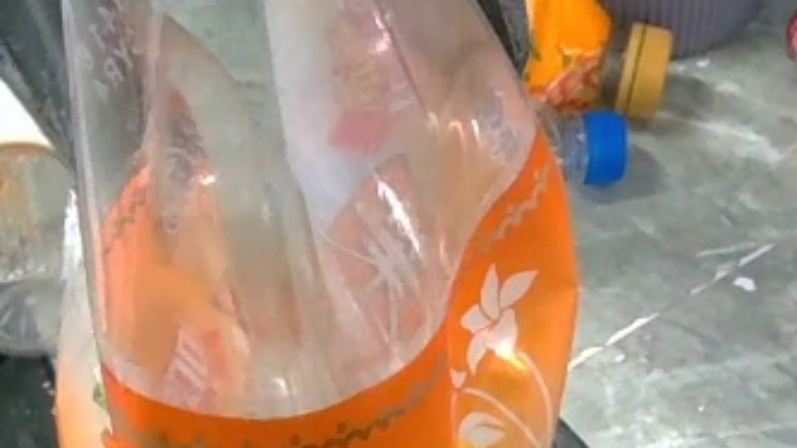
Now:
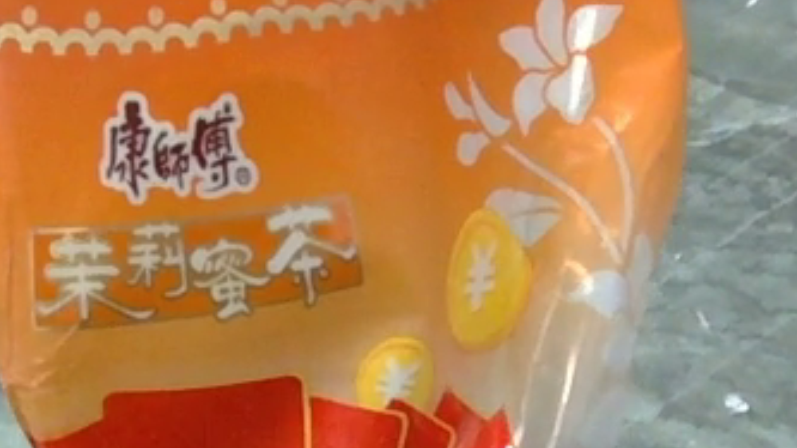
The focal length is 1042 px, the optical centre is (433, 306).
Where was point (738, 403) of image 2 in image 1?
out of view
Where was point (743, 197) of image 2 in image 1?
out of view
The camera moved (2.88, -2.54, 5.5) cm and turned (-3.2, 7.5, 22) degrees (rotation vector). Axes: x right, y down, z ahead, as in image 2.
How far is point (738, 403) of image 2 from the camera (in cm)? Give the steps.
In image 1: out of view, so can't triangulate
Depth ≈ 31.4 cm
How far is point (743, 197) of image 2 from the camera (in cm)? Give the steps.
In image 1: out of view, so can't triangulate
Depth ≈ 34.6 cm
